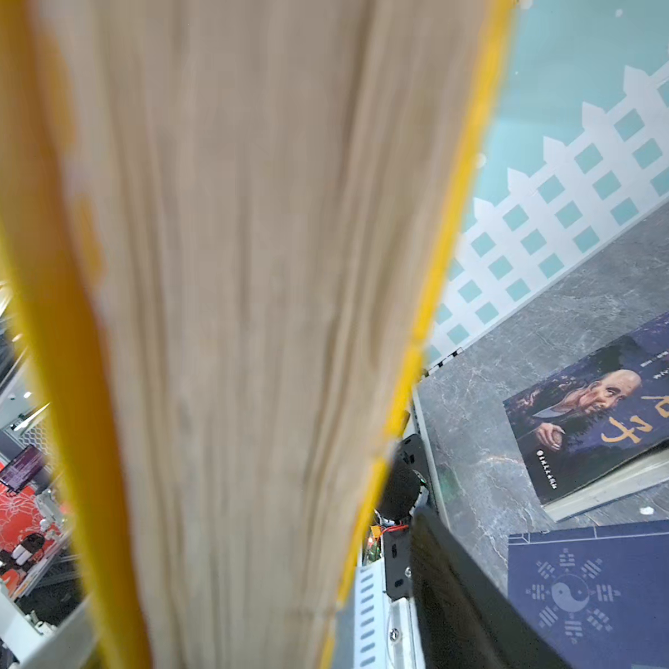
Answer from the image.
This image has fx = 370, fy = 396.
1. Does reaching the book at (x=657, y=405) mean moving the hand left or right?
right
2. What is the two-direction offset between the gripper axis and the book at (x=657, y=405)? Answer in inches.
11.5 in to the right, then 4.1 in down
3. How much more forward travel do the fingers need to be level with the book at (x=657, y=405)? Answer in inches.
6.9 in
